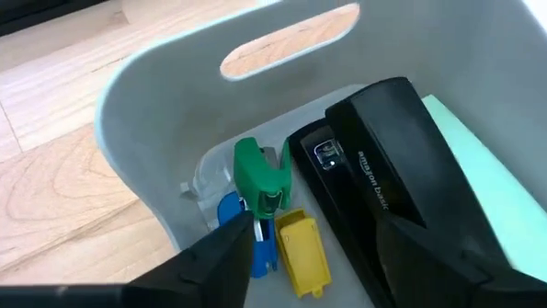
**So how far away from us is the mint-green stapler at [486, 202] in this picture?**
11.2 cm

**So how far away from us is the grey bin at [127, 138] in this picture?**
8.3 cm

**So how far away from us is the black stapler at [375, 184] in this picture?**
10.4 cm

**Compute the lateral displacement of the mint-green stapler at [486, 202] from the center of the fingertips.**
6.6 cm to the right

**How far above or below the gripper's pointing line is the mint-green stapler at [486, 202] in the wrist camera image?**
0.5 cm up

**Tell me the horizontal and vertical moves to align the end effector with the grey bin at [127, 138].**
5.5 cm to the left, 3.5 cm up

